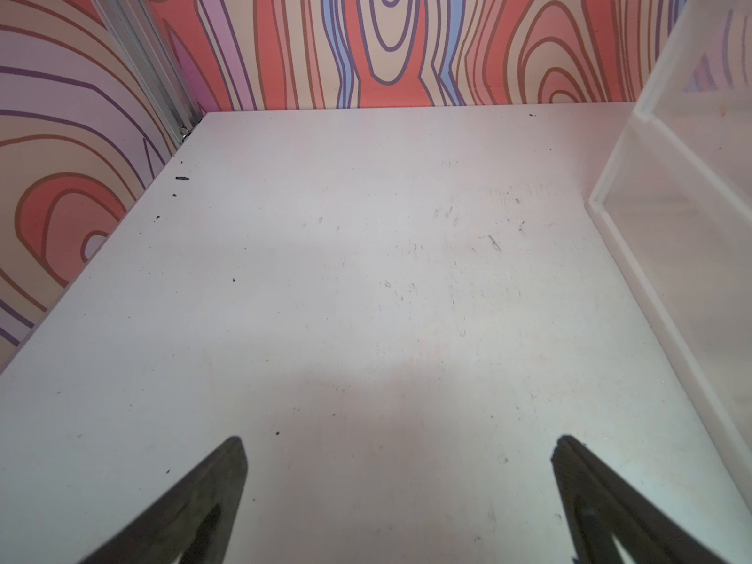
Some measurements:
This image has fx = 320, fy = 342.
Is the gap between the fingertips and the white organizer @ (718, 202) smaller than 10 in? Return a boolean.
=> true
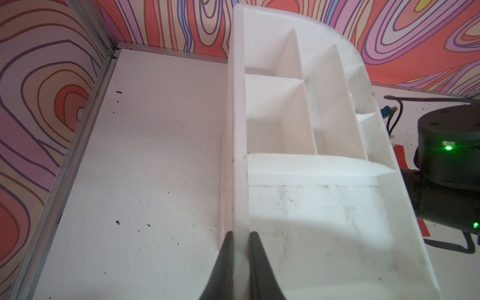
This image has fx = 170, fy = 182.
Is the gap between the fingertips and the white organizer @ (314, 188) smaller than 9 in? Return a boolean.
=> true
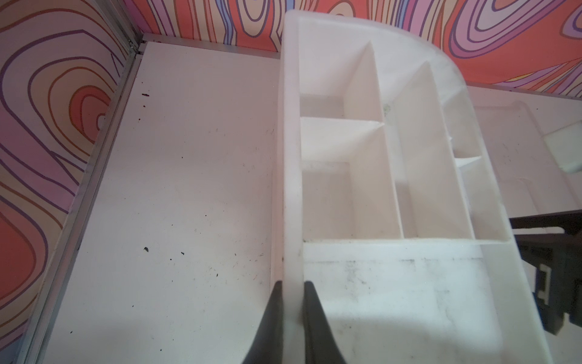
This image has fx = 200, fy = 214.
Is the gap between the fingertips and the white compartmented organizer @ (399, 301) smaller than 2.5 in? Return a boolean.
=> false
